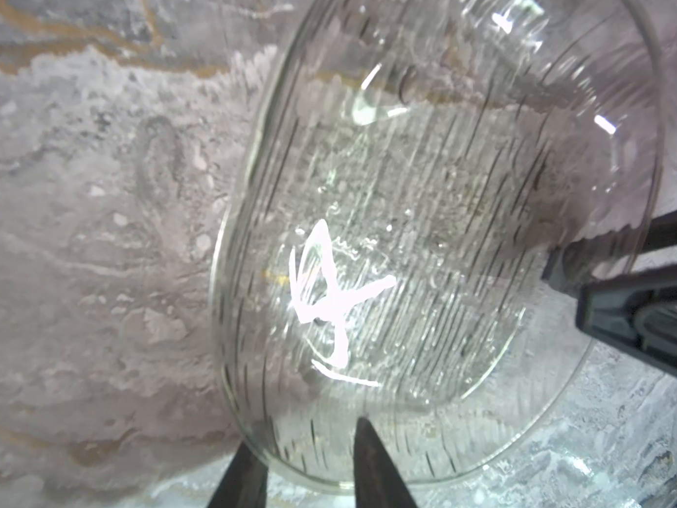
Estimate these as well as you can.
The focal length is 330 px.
- depth of the spot at 675,300
1. 3.1 centimeters 2. 10.1 centimeters 3. 18.1 centimeters 4. 5.6 centimeters
- 2
- Give me the range from the camera to the spot at 490,427.
1. 7.0 centimeters 2. 15.6 centimeters 3. 4.7 centimeters 4. 10.5 centimeters
- 2
- Can you measure the spot at 675,300 to the spot at 473,262?
1. 11.4 centimeters 2. 1.1 centimeters 3. 2.4 centimeters 4. 5.2 centimeters
- 4
